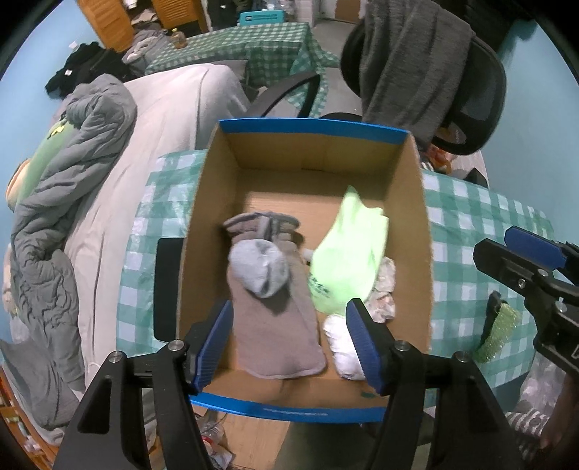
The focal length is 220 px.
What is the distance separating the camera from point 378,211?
0.271 metres

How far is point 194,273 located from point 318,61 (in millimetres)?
1693

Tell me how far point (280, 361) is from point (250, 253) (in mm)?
136

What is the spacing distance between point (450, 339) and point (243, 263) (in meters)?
0.323

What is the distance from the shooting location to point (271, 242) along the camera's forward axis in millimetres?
244

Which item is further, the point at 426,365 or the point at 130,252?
the point at 130,252

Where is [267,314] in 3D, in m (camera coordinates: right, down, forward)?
(-0.024, 0.081, 0.246)

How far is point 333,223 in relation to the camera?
300 mm

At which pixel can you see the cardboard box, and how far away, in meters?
(311, 127), 0.222 meters

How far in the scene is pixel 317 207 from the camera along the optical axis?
306 mm

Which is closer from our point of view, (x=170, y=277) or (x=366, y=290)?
(x=366, y=290)

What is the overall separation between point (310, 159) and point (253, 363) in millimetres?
276

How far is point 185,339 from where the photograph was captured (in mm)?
80

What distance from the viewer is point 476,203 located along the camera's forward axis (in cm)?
29.4

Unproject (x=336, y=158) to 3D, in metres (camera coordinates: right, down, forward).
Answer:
(0.064, -0.115, 0.280)

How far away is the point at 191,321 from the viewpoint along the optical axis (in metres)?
0.196

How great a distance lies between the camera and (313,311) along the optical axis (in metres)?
0.253

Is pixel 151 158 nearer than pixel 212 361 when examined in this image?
No

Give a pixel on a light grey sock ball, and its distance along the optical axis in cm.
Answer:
(261, 269), 21.3 cm
